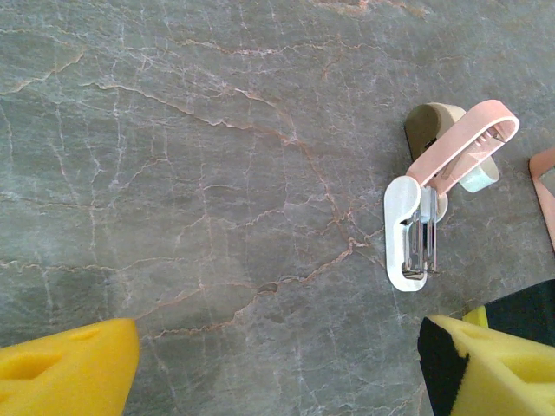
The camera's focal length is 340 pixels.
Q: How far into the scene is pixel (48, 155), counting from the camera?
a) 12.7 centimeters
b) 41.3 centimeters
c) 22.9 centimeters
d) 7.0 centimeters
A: a) 12.7 centimeters
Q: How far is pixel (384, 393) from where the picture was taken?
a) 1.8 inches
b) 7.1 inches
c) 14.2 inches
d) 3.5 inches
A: b) 7.1 inches
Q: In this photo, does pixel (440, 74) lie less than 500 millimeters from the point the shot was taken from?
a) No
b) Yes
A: b) Yes
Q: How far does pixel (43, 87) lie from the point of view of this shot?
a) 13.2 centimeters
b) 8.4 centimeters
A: a) 13.2 centimeters
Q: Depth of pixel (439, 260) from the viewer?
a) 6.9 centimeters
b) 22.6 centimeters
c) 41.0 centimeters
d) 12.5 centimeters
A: b) 22.6 centimeters
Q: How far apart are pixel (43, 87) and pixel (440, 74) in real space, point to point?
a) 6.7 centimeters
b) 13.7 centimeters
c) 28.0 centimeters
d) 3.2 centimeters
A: c) 28.0 centimeters
